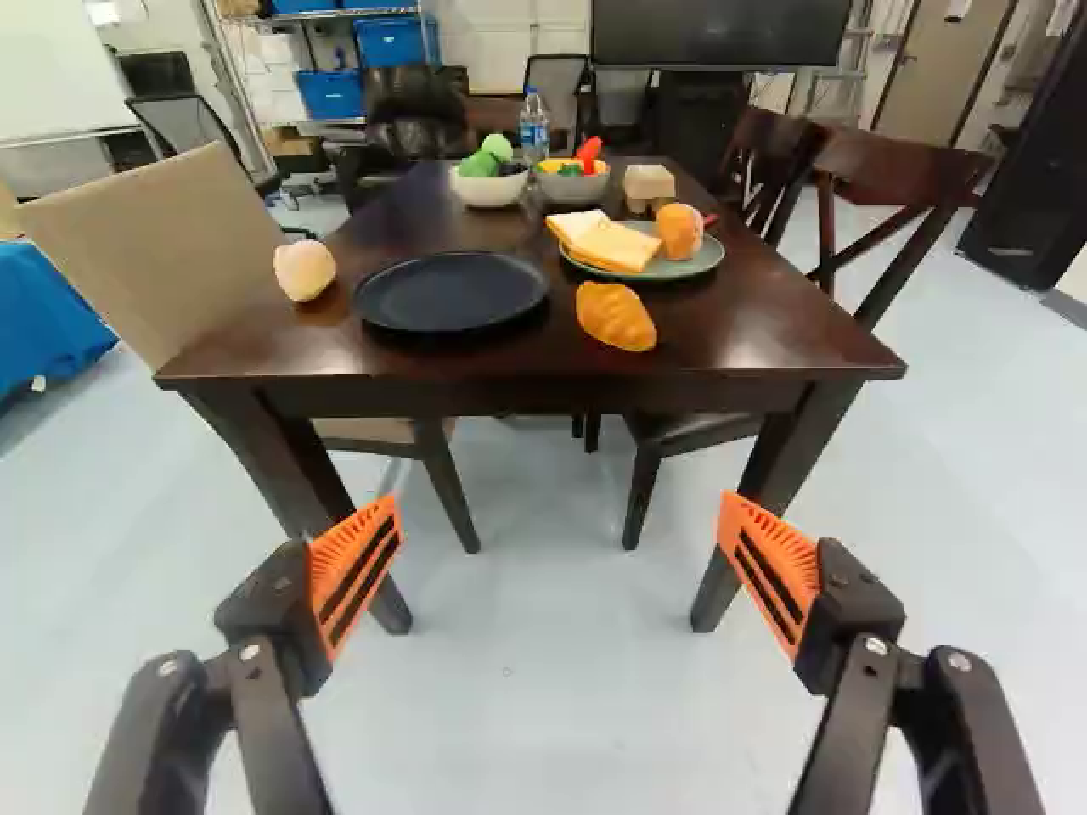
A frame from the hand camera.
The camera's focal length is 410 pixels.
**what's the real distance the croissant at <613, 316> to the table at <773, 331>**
roughly 19.6 cm

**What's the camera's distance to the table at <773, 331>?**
roughly 47.2 cm

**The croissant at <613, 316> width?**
roughly 8.9 cm

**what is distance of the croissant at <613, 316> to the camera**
roughly 43.3 cm

